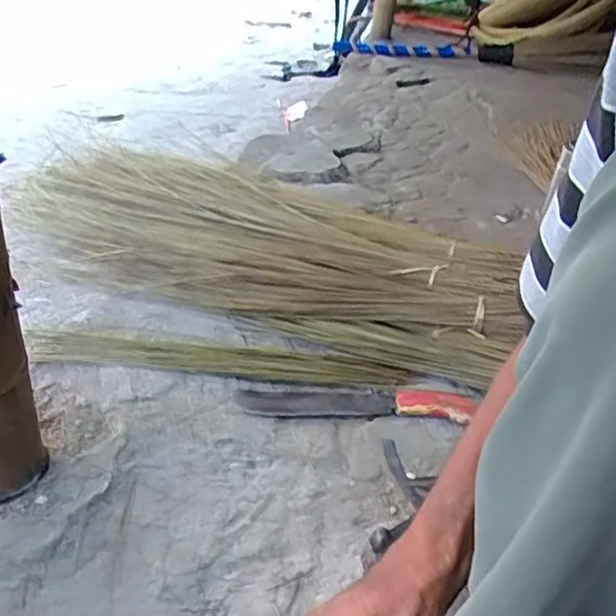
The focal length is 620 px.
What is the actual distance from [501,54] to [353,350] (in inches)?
72.64

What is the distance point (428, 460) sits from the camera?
73.1cm

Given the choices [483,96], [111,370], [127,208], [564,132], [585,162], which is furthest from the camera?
[483,96]

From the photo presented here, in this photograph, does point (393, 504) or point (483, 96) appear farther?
point (483, 96)

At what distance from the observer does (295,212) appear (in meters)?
1.14

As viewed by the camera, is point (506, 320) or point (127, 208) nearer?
point (506, 320)

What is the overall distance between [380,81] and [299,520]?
1.81 metres

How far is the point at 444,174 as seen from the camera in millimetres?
1475

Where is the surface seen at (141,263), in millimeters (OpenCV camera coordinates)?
(-262, -70, 975)

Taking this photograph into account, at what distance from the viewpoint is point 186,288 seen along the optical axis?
933mm

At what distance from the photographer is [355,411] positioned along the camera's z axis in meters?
0.80

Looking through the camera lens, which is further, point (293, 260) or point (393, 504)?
point (293, 260)

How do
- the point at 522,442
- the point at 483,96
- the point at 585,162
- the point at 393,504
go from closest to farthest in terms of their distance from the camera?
the point at 522,442 < the point at 585,162 < the point at 393,504 < the point at 483,96

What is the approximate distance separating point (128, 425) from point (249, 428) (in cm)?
14.3

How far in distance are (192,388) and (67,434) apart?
159 millimetres

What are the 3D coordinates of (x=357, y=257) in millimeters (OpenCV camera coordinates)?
(78, -80, 978)

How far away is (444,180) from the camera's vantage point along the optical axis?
1.44 m

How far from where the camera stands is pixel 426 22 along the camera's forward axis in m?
2.60

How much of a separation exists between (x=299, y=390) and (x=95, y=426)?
25.9 centimetres

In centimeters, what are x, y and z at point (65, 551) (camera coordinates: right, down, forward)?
(-23.6, 23.7, 60.3)

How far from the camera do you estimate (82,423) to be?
730 millimetres

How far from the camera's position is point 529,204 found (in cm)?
134.4

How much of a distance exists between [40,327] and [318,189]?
64.3 centimetres
